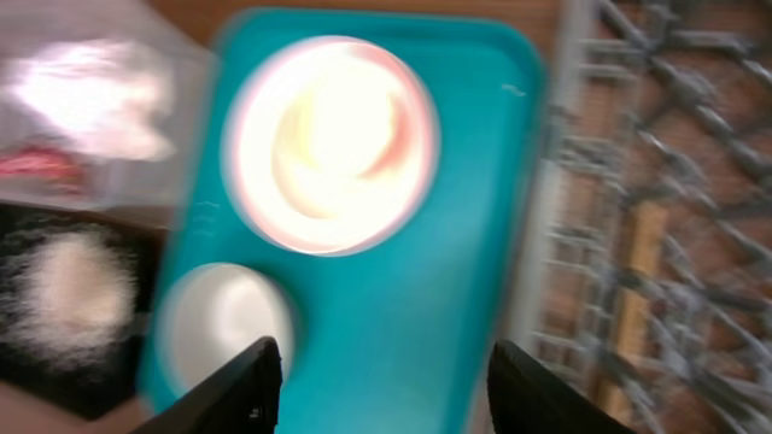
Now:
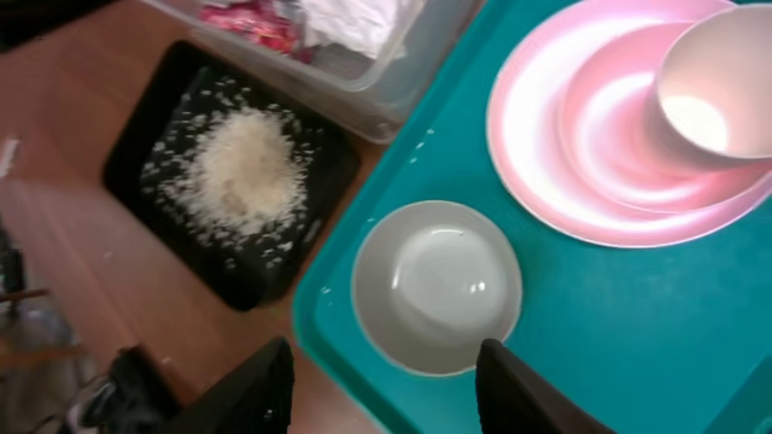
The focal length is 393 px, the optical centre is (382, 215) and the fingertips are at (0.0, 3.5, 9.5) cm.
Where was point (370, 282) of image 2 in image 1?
[193, 345]
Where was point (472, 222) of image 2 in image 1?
[241, 273]
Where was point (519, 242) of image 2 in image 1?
[296, 273]
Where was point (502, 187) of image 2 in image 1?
[260, 238]
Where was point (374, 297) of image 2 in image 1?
[198, 354]
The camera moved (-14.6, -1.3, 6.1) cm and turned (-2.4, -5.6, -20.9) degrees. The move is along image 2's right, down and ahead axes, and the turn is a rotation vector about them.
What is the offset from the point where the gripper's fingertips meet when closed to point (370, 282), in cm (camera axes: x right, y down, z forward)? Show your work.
Match in image 1: (193, 345)
Lens distortion: small
Without the rotation = (193, 345) rotated by (2.4, 5.6, 20.9) degrees = (210, 257)
Disparity in x = 210 - 370 = -160 px
Pixels from centre = 210 - 382 = -172 px
Depth = (focal length · move right - pixels from centre · move ahead) / disparity = (393 · (-14.6) - (-172) · 6.1) / (-160) = (-5737.8 - (-1049.2)) / (-160) = -4688.6 / (-160) = 29.3 cm
Right of the camera = (x - centre x) · depth / focal length = (370 - 382) · 29.3 / 393 = -0.9 cm
Down from the camera = (y - centre y) · depth / focal length = (282 - 215) · 29.3 / 393 = 5.0 cm
From the fingertips = (right, down, depth) - fingertips = (-0.9, 5.0, 29.3) - (0.0, 3.5, 9.5) = (-0.9, 1.5, 19.8) cm
Between the fingers? no
